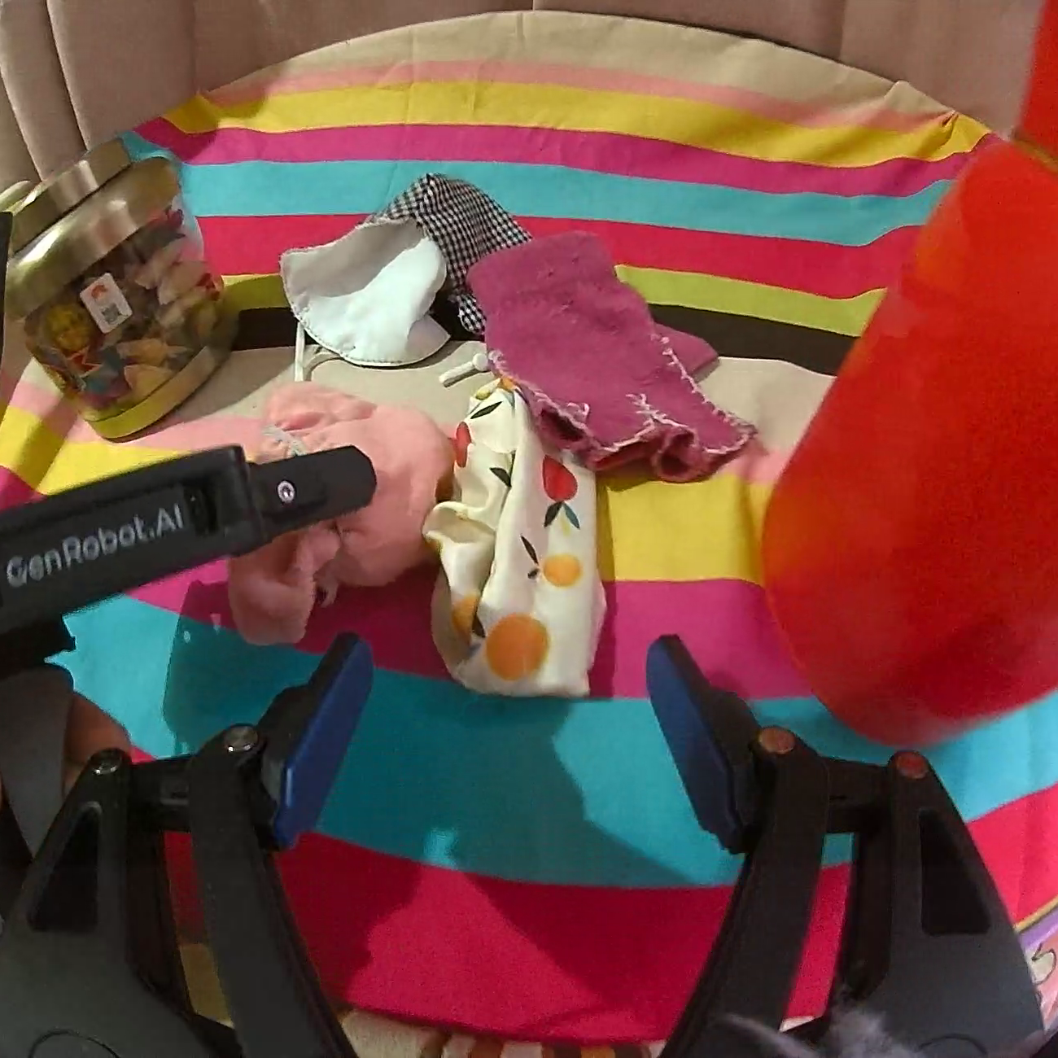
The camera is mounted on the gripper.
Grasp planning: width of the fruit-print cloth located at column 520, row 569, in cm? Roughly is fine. 6 centimeters
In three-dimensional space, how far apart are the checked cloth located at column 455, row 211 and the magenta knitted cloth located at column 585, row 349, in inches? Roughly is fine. 4 inches
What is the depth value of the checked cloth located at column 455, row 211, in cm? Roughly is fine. 23 centimeters
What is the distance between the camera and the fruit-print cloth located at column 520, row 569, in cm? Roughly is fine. 15 centimeters
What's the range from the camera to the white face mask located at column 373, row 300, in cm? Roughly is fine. 24 centimeters
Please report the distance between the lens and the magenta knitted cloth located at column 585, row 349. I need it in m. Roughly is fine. 0.22 meters
